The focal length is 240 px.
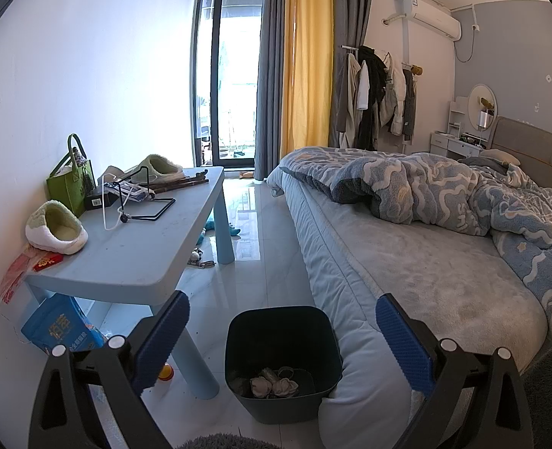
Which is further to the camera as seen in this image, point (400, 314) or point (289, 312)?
point (289, 312)

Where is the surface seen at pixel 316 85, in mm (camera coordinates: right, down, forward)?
(369, -1272, 1857)

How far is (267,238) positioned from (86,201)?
95.7cm

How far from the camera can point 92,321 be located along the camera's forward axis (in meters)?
0.65

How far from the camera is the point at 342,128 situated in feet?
6.04

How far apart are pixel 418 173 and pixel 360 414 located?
0.59 m

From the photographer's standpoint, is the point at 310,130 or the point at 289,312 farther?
the point at 310,130

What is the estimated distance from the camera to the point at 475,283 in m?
0.32

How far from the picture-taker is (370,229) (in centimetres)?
51.4

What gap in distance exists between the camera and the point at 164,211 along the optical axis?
0.56 meters

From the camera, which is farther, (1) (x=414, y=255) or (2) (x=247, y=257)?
(2) (x=247, y=257)

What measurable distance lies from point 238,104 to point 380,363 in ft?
8.21

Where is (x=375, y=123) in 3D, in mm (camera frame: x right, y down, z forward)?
(897, -921, 1855)

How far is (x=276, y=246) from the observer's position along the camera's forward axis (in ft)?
4.15

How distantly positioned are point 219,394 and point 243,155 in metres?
2.36

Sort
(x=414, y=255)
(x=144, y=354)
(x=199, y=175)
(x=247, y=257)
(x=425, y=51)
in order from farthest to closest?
(x=425, y=51)
(x=247, y=257)
(x=199, y=175)
(x=414, y=255)
(x=144, y=354)

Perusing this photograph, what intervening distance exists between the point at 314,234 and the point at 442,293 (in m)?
0.43

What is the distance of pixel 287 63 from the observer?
1.72 m

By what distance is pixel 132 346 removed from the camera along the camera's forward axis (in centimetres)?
6.5

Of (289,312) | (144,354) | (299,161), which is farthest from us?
(299,161)

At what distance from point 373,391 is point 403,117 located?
233.0cm

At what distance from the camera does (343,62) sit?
1.62 metres

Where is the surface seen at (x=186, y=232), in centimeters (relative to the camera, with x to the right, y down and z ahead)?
(-19.1, 1.7, 47.5)
